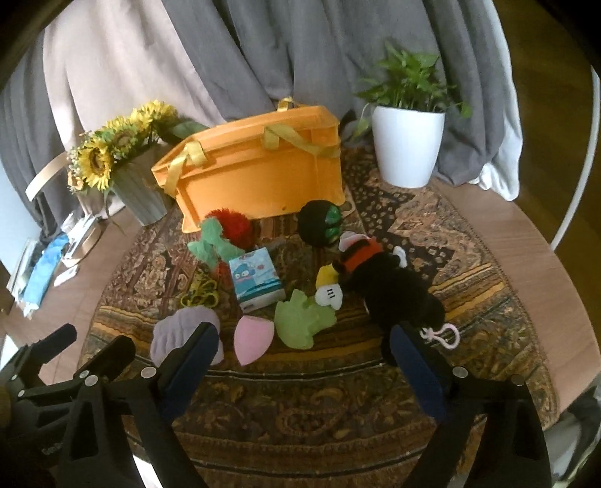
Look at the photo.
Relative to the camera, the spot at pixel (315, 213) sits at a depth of 28.1cm.
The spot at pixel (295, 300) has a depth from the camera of 21.9cm.
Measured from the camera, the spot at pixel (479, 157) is 32.6cm away.
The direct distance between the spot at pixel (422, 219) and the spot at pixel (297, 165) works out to 20.9cm.
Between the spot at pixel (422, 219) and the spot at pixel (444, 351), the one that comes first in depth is the spot at pixel (444, 351).
